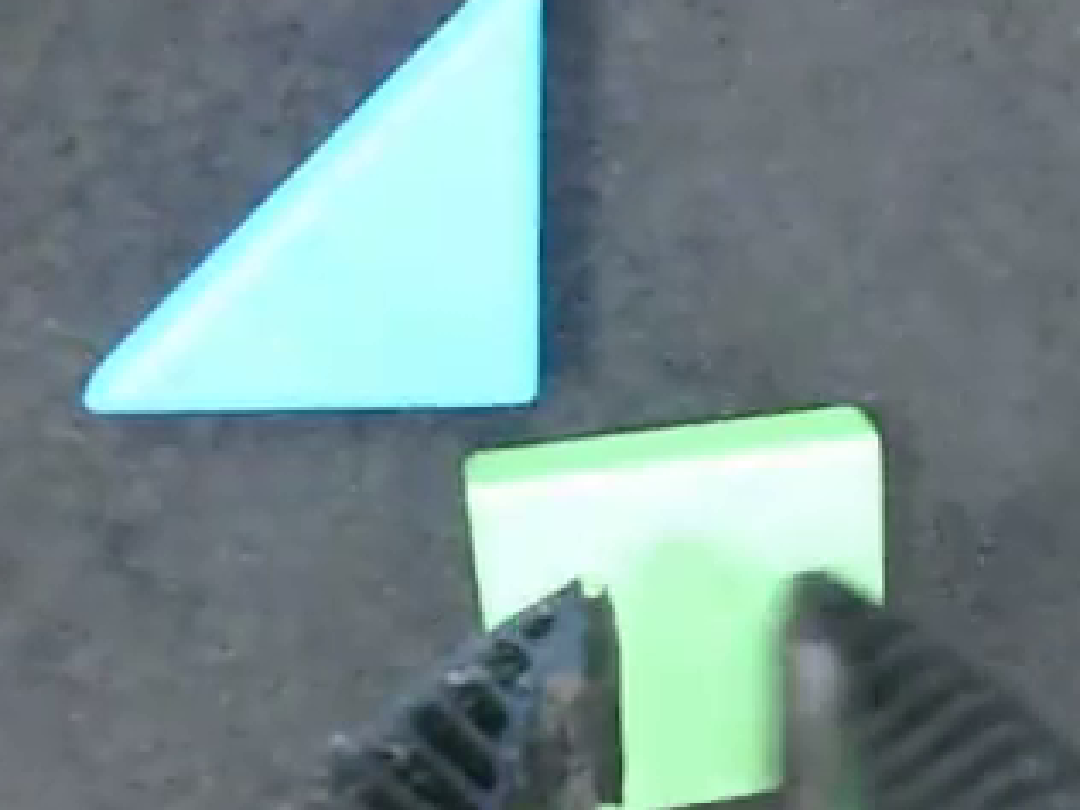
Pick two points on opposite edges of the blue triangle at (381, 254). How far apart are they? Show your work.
Real size ≈ 2.6 cm
Edge pixels: (297, 169), (528, 402)
Size in pixels = sqrt((528 - 297)^2 + (402 - 169)^2) = 328 px
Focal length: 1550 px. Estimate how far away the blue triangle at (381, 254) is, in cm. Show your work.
Distance = focal length * real size / size in pixels = 1550 * 2.6 / 328 = 12.3 cm
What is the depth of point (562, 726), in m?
0.113
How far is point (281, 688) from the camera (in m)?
0.141
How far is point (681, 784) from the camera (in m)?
0.140
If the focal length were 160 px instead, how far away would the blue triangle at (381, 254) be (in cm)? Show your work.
Distance = focal length * real size / size in pixels = 160 * 2.6 / 328 = 1.3 cm
